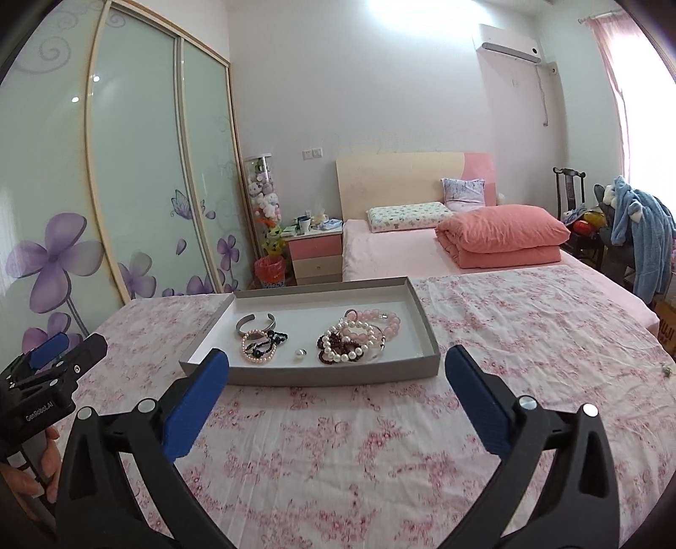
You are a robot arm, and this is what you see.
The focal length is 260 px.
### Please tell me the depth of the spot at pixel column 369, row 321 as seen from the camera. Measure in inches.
15.2 in.

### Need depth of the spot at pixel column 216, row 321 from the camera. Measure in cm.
40.2 cm.

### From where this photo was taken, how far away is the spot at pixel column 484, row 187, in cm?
206.5 cm.

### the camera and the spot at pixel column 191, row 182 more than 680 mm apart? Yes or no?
Yes.

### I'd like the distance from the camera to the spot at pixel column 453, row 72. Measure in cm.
174.3 cm.

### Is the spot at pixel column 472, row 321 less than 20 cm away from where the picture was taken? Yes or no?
No.

